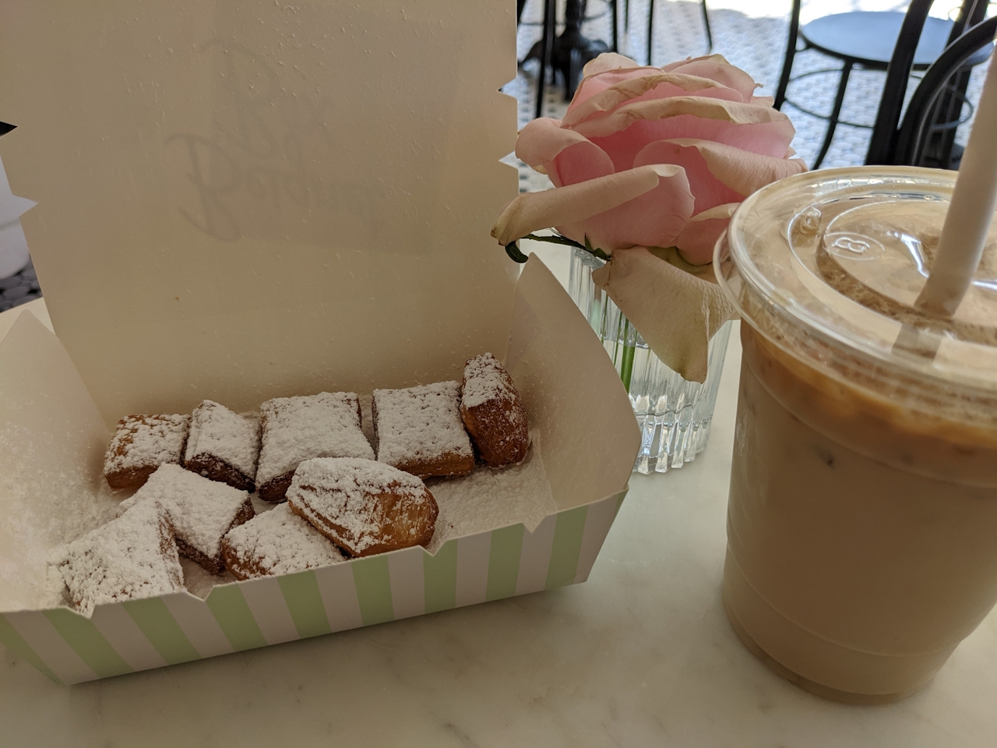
- the ribbed glass vase near [650, 377] longest dimension: 0.08 m
